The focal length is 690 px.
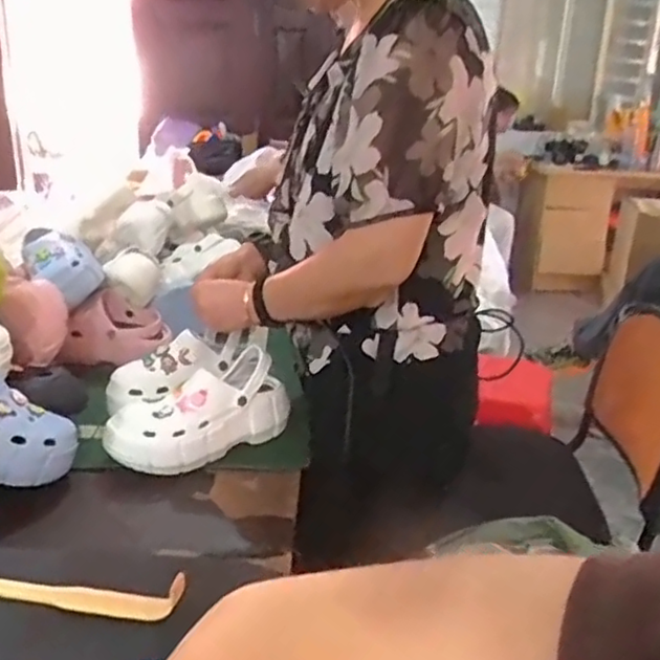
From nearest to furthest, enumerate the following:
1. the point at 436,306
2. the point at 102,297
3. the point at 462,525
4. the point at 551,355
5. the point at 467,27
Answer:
the point at 467,27 → the point at 436,306 → the point at 462,525 → the point at 102,297 → the point at 551,355

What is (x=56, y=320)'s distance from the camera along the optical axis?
40.50 inches

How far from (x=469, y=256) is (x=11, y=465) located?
2.113 feet

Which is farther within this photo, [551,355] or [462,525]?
[551,355]

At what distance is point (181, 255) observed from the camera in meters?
1.45

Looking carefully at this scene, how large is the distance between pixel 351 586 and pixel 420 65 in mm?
661

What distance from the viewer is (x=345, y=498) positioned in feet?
3.48

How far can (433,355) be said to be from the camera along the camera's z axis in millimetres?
938

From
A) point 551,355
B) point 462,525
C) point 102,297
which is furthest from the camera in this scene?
point 551,355

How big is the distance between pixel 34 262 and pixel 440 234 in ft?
2.40

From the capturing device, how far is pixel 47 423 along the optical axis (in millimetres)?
897

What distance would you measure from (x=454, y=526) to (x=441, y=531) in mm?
23

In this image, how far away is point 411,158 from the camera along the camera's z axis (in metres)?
0.77

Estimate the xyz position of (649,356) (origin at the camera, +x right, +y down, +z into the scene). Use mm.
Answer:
(728, 61, 1581)

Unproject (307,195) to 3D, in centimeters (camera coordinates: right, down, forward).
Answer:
(-3.0, -17.7, 91.2)

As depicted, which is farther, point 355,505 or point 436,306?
point 355,505

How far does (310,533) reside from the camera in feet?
3.64

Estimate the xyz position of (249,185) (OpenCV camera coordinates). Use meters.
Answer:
(-0.194, -0.348, 1.674)

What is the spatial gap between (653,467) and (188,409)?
1388 mm

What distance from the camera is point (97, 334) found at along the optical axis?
1221 millimetres

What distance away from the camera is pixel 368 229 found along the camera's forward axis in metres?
0.81

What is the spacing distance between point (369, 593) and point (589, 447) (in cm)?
208.0
